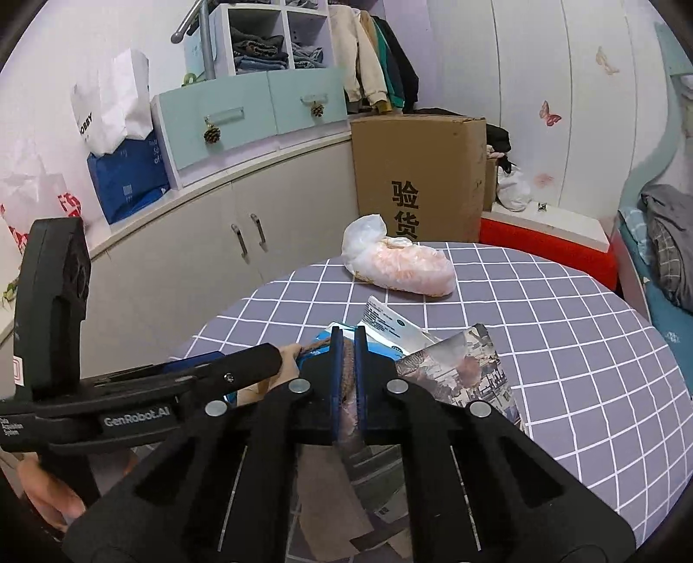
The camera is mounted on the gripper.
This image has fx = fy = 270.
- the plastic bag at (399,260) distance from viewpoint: 248mm
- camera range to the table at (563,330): 190mm
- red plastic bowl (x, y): No red plastic bowl in this image
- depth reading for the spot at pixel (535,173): 1111mm
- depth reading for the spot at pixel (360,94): 962mm
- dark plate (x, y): Not in the image
